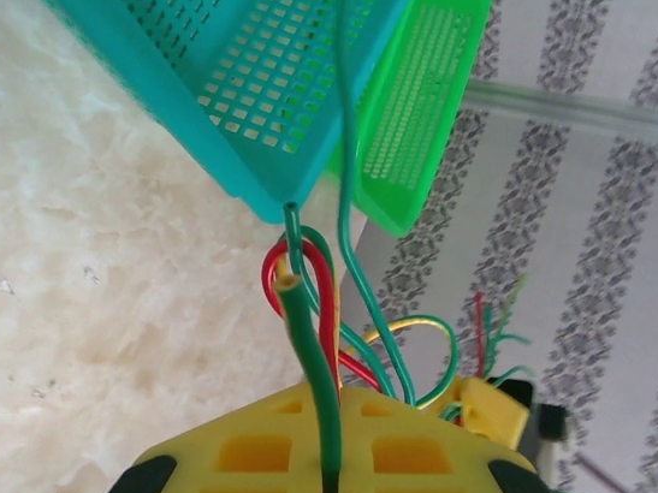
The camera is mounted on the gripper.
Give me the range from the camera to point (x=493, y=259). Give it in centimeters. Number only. 73.8
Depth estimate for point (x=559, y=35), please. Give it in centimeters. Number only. 64.8
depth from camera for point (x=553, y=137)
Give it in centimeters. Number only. 76.9
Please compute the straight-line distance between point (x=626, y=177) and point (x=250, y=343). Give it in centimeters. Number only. 61.3
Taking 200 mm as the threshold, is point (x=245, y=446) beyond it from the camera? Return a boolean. false
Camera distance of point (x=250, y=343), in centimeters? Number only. 51.1
